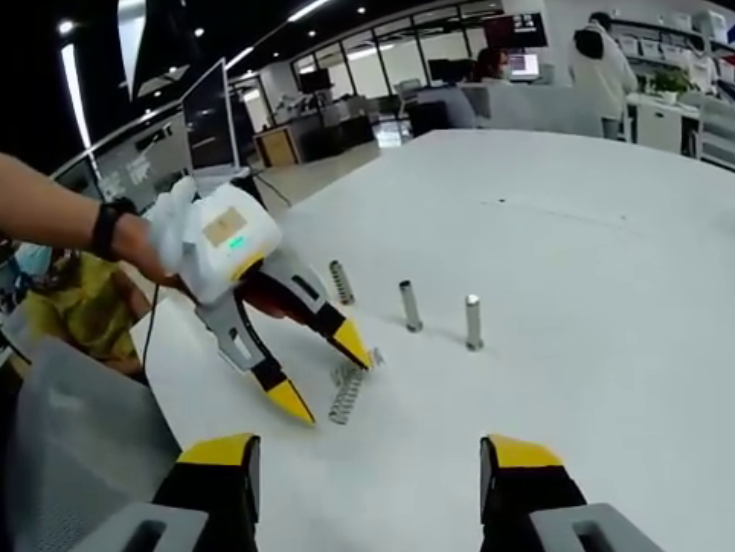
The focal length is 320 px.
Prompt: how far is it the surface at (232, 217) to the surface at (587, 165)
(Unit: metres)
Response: The distance is about 0.760 metres.

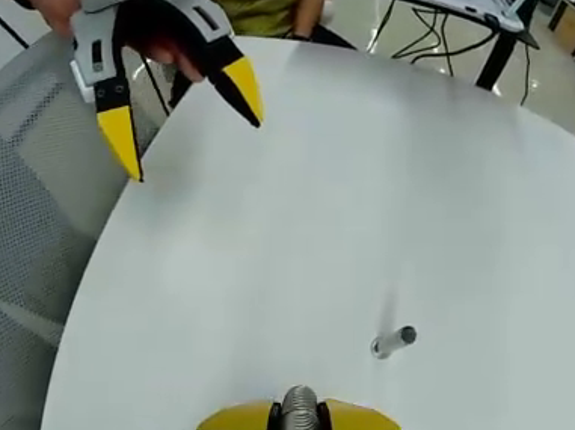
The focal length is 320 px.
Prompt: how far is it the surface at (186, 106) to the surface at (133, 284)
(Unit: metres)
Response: The distance is about 0.223 metres.

